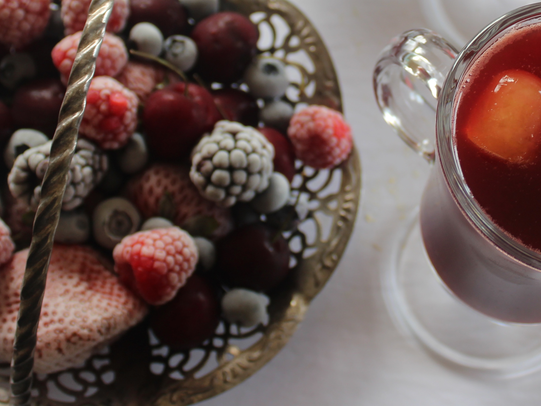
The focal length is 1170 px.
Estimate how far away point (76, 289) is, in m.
0.362
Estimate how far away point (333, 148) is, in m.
0.385
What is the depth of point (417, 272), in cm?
41.9
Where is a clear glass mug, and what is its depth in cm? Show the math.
Position in the image: (469, 227)
Edge pixels: (475, 366), (539, 4)
Apparent size = sqrt((539 - 475)**2 + (366 - 4)**2) = 368 px
Actual size ~ 11.0 cm
Distance from the camera = focal length * actual size / apparent size = 1170 * 11.0 / 368 = 35.0 cm
